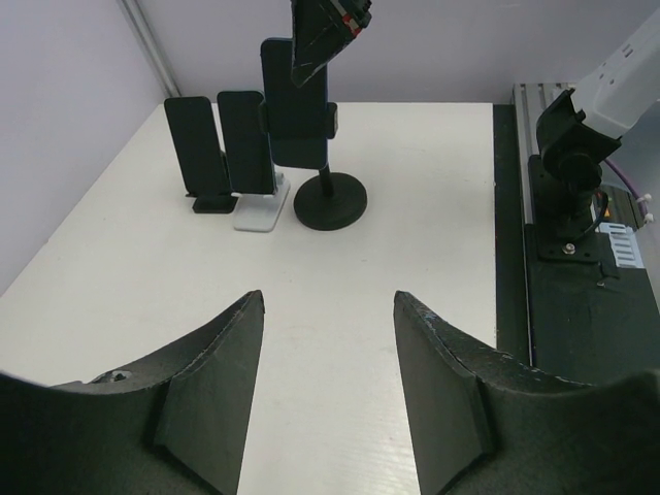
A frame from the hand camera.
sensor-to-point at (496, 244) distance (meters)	0.54
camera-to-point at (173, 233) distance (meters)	0.63
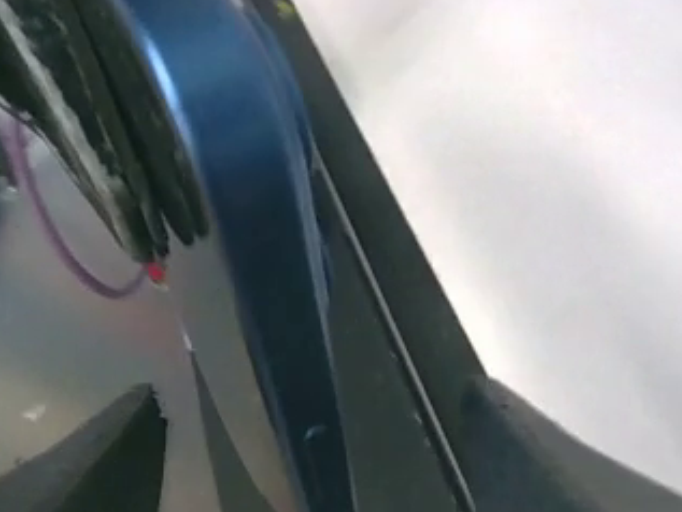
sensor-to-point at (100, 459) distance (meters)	0.10
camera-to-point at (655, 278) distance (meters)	0.36
